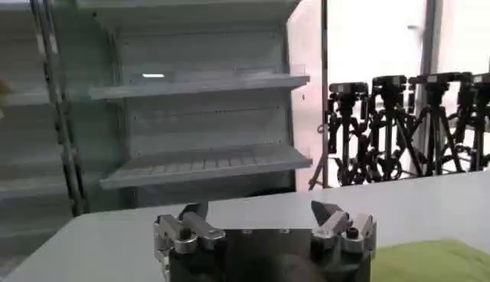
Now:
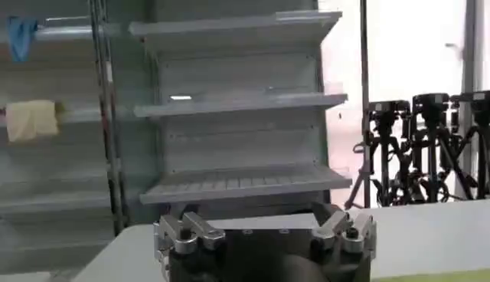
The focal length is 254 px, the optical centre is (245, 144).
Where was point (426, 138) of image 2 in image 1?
[384, 118]
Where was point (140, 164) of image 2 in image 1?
[99, 148]
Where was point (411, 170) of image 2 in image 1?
[369, 149]
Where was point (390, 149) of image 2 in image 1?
[351, 129]
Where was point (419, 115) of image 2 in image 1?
[378, 96]
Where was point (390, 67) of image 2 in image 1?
[355, 48]
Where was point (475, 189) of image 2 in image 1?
[425, 165]
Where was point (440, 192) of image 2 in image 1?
[395, 169]
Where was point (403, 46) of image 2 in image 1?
[368, 26]
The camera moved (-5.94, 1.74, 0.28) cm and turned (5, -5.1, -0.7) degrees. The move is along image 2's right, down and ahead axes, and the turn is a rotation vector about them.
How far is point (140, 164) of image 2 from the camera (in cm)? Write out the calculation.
In image 1: (99, 148)
Lens distortion: small
Without the rotation = (99, 148) rotated by (-5, 5.1, 0.7) degrees = (127, 168)
Shift in x = 127 - 140 = -13 px
Pixels from centre = 127 - 245 = -118 px
Depth = (focal length * move right - pixels from centre * move ahead) / shift = (254 * (-5.94) - (-118) * 0.28) / (-13) = (-1508.76 - (-33.04)) / (-13) = -1475.72 / (-13) = 113.5 cm
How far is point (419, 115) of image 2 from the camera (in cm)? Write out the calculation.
In image 1: (378, 96)
Lens distortion: small
Without the rotation = (378, 96) rotated by (-5, 5.1, 0.7) degrees = (407, 119)
Shift in x = 407 - 419 = -12 px
Pixels from centre = 407 - 245 = 162 px
Depth = (focal length * move right - pixels from centre * move ahead) / shift = (254 * (-5.94) - 162 * 0.28) / (-12) = (-1508.76 - 45.36) / (-12) = -1554.12 / (-12) = 129.5 cm
